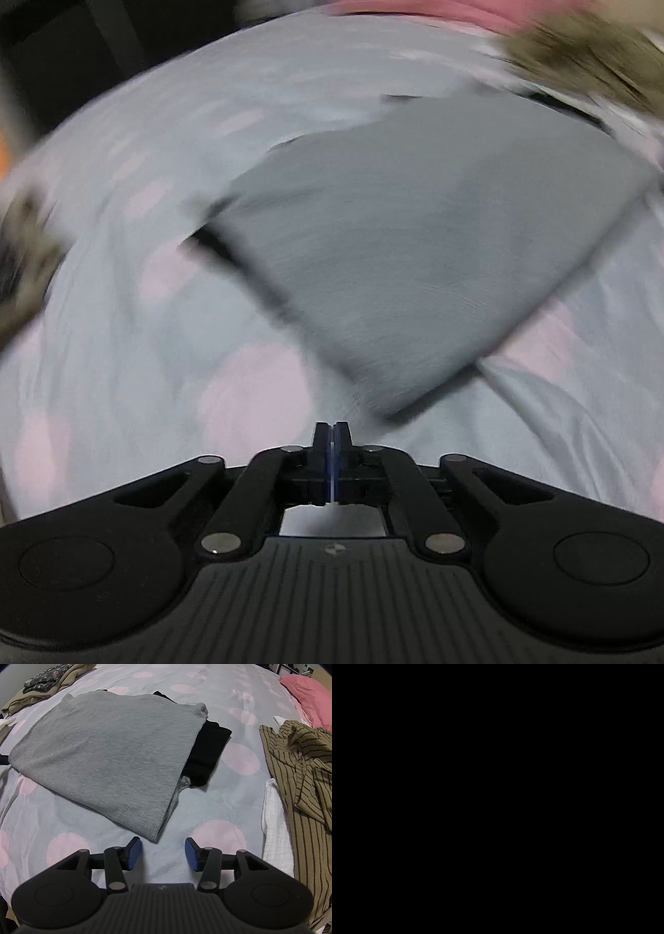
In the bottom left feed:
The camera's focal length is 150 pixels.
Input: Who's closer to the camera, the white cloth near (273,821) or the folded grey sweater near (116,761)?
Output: the white cloth
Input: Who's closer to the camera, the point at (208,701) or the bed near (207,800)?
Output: the bed near (207,800)
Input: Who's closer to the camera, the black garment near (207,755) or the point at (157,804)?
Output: the point at (157,804)
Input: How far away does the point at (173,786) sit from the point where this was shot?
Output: roughly 0.177 metres
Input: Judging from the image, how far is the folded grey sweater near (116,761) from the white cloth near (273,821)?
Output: roughly 0.228 metres
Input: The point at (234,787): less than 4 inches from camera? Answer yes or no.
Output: no
